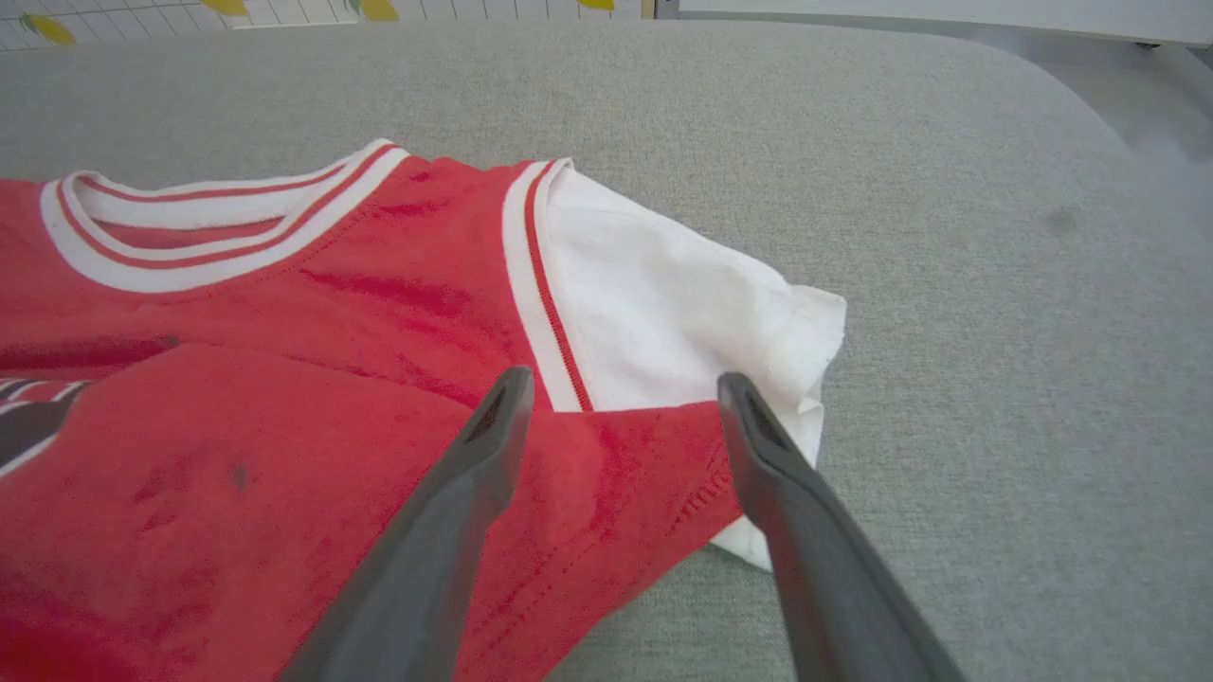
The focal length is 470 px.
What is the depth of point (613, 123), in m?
0.22
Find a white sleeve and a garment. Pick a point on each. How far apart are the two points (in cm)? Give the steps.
White sleeve: at (679, 314), depth ≈ 15.8 cm
Garment: at (292, 318), depth ≈ 15.9 cm
Gap across the image ≈ 13.3 cm
Depth gap = 15.9 − 15.8 = 0.1 cm
Total distance = √(gap across the image² + depth gap²) = √(13.3² + 0.1²) = 13.3 cm
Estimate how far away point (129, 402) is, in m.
0.13
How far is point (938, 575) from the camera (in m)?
0.14
